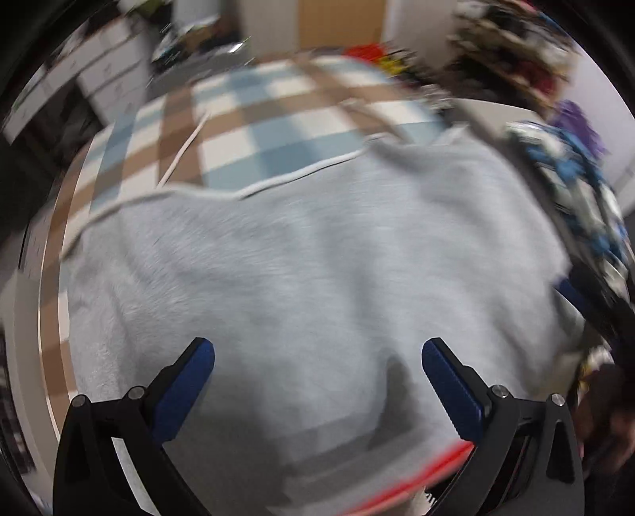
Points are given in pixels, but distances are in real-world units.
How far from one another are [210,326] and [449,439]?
17.1 cm

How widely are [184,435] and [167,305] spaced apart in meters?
0.087

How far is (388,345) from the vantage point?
0.138 metres

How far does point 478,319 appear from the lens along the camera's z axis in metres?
0.146

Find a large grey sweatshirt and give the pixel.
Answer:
(317, 270)

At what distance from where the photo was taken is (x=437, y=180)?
0.642 ft

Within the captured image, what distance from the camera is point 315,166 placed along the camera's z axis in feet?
0.666

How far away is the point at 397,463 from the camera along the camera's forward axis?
108 millimetres

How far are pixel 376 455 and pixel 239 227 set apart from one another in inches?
6.98

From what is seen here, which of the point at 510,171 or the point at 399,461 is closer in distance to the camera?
the point at 399,461

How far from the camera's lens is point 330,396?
0.412 feet

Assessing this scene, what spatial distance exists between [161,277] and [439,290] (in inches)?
7.74

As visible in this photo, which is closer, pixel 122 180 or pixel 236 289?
pixel 236 289

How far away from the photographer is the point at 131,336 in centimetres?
13.2

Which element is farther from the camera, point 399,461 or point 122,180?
point 122,180

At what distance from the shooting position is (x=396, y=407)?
0.404 feet

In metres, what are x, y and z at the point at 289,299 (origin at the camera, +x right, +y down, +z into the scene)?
(-0.017, 0.017, 0.150)

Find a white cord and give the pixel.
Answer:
[183, 150]

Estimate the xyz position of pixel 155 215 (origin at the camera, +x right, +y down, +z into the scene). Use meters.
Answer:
(-0.134, -0.047, 0.166)
